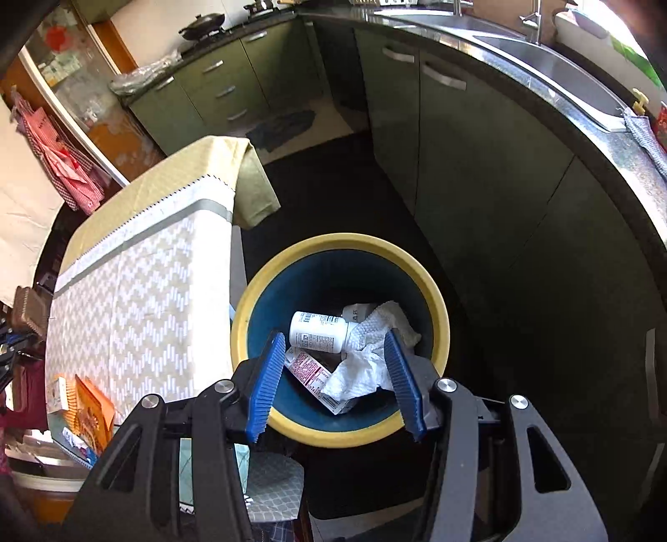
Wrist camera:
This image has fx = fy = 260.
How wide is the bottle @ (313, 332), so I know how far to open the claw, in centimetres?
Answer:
~4.5 centimetres.
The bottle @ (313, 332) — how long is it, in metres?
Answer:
~0.072 metres.
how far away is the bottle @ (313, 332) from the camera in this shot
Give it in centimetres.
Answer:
~30.5 centimetres.
